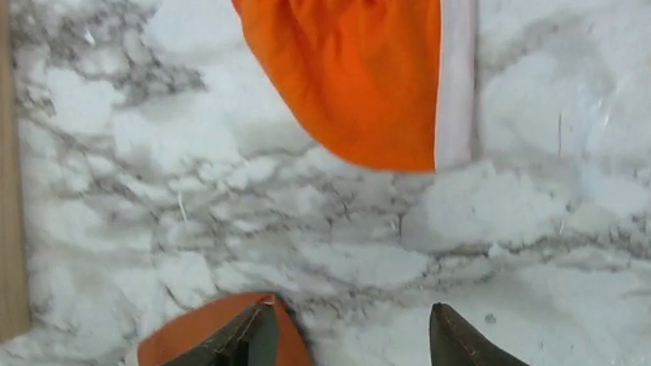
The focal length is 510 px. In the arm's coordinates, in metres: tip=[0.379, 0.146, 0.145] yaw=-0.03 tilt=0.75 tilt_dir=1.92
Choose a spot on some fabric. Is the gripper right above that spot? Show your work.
Fabric: pixel (358, 20)
Spot straight below the gripper: (443, 241)
Gap right in the picture ≈ -0.038 m
Gap up in the picture ≈ 0.111 m
Picture right, in the arm's axes = (cos(yaw), sin(yaw)) = (cos(-0.03), sin(-0.03)) = (1.000, -0.030)
Picture up, in the arm's axes = (-sin(yaw), cos(yaw)) = (0.030, 1.000)
Move = gap right × picture right + gap up × picture up = -0.038 × (1.000, -0.030) + 0.111 × (0.030, 1.000) = (-0.035, 0.112) m
Goal = tip + move = (0.379, 0.146) + (-0.035, 0.112) = (0.344, 0.258) m
Distance to move = √((-0.035)² + 0.112²) = 0.117 m
Lined up (within 0.02 m)? 0.117 ≥ 0.02, so no
